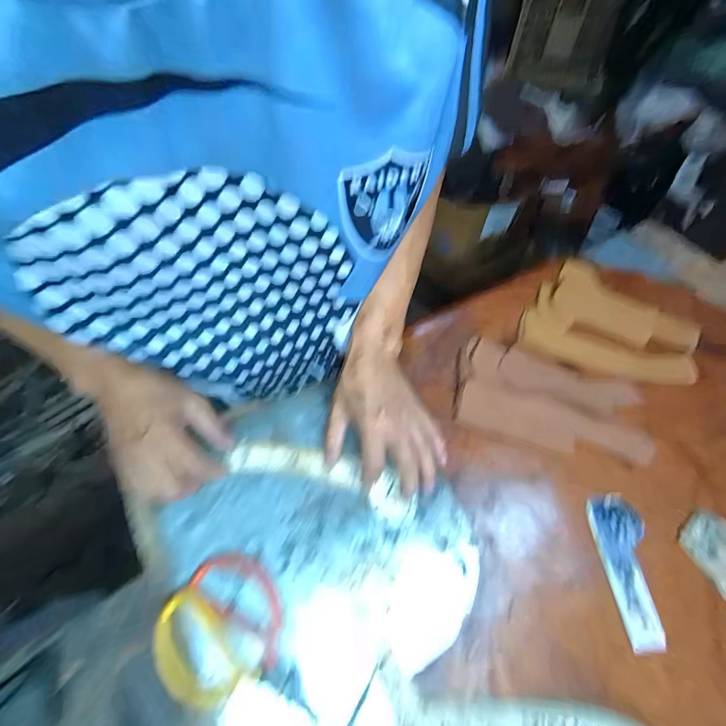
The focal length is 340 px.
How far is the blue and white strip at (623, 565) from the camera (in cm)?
33.3
